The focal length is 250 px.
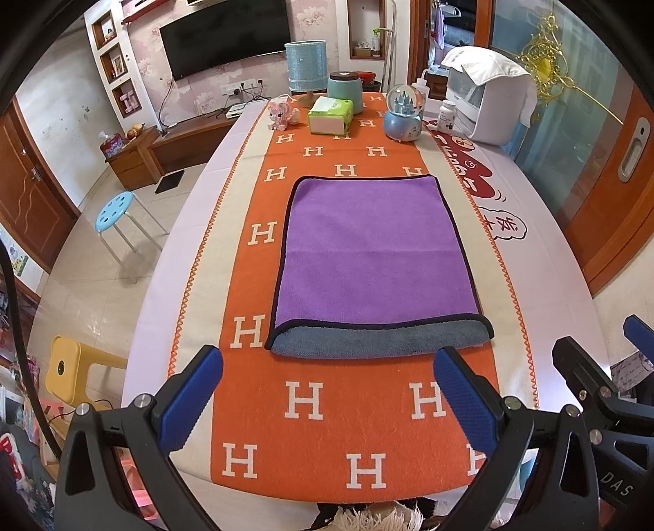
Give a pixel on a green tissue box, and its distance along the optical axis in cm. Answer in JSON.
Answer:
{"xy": [330, 117], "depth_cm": 54.7}

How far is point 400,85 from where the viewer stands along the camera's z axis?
461 mm

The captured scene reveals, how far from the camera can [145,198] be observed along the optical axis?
1.80m

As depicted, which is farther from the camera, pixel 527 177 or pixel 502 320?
pixel 527 177

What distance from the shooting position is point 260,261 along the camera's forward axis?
0.38m

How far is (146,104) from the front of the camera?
152.6cm

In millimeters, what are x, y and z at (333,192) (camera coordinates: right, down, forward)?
(14, -156, 451)

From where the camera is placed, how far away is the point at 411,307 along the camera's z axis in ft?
1.06

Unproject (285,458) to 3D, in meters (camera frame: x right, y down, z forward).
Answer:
(-0.047, 0.211, 0.233)

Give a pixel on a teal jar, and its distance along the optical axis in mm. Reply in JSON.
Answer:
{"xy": [346, 92], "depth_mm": 590}

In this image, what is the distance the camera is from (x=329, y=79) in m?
0.58

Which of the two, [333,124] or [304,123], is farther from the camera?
[304,123]

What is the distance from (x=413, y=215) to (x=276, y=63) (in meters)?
2.11

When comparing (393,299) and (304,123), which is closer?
(393,299)

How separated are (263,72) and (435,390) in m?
2.41

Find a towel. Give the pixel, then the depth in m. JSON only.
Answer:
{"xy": [372, 253], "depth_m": 0.373}

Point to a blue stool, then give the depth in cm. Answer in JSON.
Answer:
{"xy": [115, 213], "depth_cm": 99.6}

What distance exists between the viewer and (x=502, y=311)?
1.018 ft

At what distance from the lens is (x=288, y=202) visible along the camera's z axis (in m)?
0.43

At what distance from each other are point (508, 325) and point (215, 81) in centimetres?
255.8

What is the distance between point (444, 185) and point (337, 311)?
360 millimetres

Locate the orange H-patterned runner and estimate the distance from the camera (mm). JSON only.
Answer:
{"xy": [311, 409], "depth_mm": 266}

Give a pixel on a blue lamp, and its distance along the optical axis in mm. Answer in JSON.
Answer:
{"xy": [305, 68], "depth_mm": 593}
